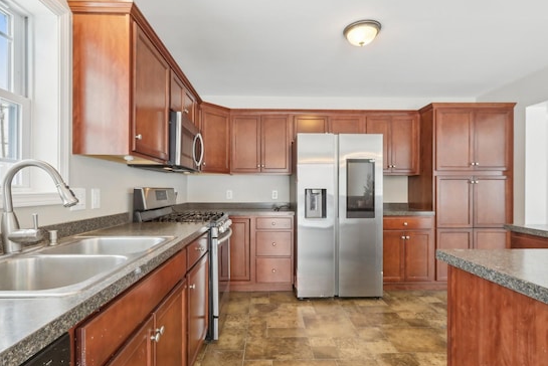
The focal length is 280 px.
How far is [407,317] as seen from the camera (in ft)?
8.35

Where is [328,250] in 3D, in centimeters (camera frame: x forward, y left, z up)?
(300, -59, -74)

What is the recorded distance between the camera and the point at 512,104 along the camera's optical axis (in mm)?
3304

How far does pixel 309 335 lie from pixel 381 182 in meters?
1.73

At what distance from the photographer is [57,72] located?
1.40 m

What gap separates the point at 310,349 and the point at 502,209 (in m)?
2.89

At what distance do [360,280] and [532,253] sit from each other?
2062mm

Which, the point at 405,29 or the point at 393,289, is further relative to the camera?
the point at 393,289

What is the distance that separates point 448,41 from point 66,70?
293 centimetres

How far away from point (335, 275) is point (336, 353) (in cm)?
109

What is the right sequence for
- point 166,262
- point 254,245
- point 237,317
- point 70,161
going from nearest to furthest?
point 166,262
point 70,161
point 237,317
point 254,245

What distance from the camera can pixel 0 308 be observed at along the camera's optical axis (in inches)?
23.9

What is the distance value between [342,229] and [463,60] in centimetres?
211

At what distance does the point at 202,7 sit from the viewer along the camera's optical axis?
80.2 inches

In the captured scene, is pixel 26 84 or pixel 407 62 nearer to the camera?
pixel 26 84

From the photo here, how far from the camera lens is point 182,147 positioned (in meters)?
2.13

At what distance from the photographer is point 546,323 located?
0.73 metres

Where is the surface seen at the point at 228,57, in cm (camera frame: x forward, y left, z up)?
(276, 45, 123)

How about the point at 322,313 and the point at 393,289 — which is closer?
the point at 322,313

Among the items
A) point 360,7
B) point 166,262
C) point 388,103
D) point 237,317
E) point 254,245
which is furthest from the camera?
point 388,103

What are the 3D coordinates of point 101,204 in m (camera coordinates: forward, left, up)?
(1.74, 1.10, -0.14)

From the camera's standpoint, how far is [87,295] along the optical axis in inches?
26.7

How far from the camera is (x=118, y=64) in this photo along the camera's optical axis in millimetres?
1451
